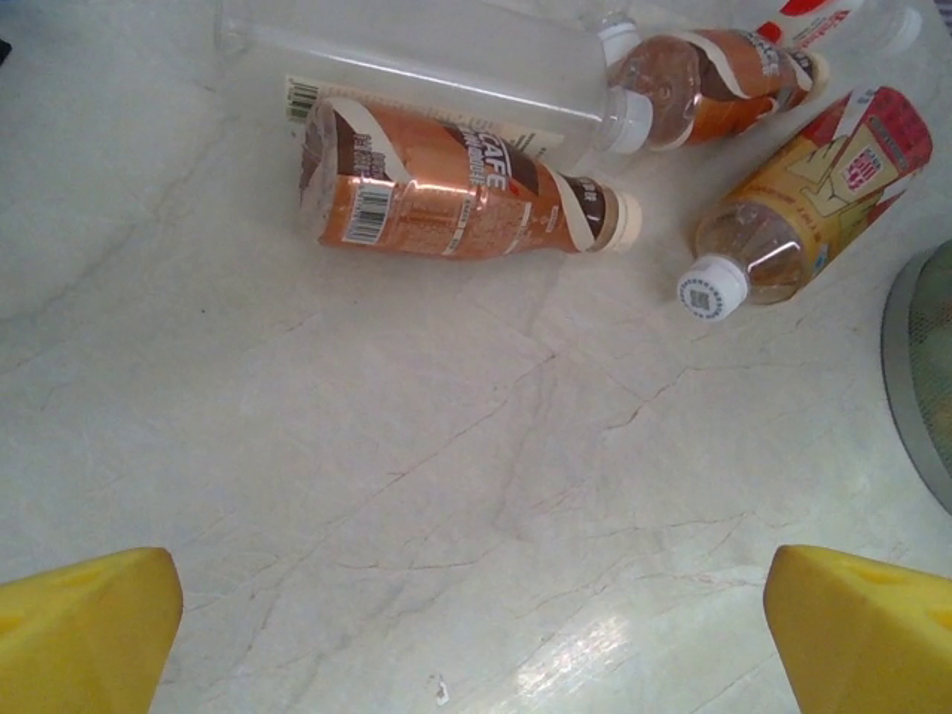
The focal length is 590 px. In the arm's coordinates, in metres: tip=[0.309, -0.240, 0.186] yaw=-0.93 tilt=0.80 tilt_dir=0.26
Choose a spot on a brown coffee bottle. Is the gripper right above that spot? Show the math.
Brown coffee bottle: at (445, 194)
Spot straight below the gripper: (329, 545)
Offset right in the image ≈ 0.027 m
Offset up in the image ≈ 0.132 m
Image right, in the arm's axes = (cos(yaw), sin(yaw)) = (cos(-0.93), sin(-0.93)) = (0.598, -0.802)
Image up, in the arm's axes = (-sin(yaw), cos(yaw)) = (0.802, 0.598)
Move = offset right × image right + offset up × image up = 0.027 × (0.598, -0.802) + 0.132 × (0.802, 0.598) = (0.122, 0.057) m
New position = tip + move = (0.309, -0.240) + (0.122, 0.057) = (0.431, -0.183) m
Distance to move = √(0.122² + 0.057²) = 0.135 m
Lined up (within 0.02 m)? 0.135 ≥ 0.02, so no
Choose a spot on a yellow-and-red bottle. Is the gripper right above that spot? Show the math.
Yellow-and-red bottle: at (811, 201)
Spot straight below the gripper: (329, 545)
Offset right in the image ≈ 0.217 m
Offset up in the image ≈ 0.162 m
Image right, in the arm's axes = (cos(yaw), sin(yaw)) = (cos(-0.93), sin(-0.93)) = (0.598, -0.802)
Image up, in the arm's axes = (-sin(yaw), cos(yaw)) = (0.802, 0.598)
Move = offset right × image right + offset up × image up = 0.217 × (0.598, -0.802) + 0.162 × (0.802, 0.598) = (0.260, -0.077) m
New position = tip + move = (0.309, -0.240) + (0.260, -0.077) = (0.569, -0.317) m
Distance to move = √(0.260² + (-0.077)²) = 0.271 m
Lined up (within 0.02 m)? 0.271 ≥ 0.02, so no
